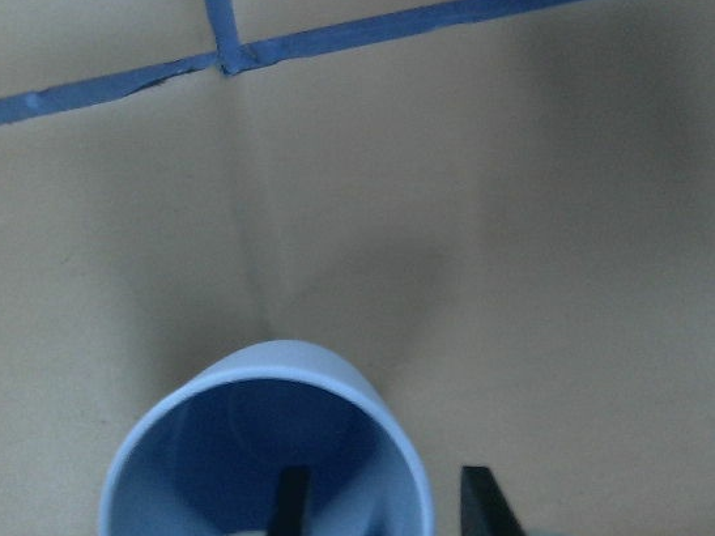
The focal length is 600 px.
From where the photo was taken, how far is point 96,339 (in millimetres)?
240

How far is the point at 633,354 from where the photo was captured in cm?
24.8

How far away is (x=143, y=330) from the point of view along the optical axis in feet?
0.788

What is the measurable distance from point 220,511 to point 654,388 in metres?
0.177

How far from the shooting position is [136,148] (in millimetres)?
235

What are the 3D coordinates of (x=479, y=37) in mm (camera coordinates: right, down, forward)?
(47, -90, 236)

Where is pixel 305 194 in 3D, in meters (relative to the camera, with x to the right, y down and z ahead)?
(-0.021, -0.029, 0.238)

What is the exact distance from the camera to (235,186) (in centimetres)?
23.7

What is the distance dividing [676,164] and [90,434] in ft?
0.850

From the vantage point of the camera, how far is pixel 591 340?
247 mm

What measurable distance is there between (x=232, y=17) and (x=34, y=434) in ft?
0.603

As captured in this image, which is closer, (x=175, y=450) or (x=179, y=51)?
(x=175, y=450)

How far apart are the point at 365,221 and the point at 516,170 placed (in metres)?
0.063

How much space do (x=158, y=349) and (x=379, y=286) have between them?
0.092 meters

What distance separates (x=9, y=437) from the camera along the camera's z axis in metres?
0.241

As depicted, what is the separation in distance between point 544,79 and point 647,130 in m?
0.046

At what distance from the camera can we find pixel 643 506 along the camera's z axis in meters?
0.253

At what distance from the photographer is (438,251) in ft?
0.793

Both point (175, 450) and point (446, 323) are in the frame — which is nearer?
point (175, 450)

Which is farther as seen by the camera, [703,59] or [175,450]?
[703,59]

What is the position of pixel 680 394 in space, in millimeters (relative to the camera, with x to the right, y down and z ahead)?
(133, 52, 250)
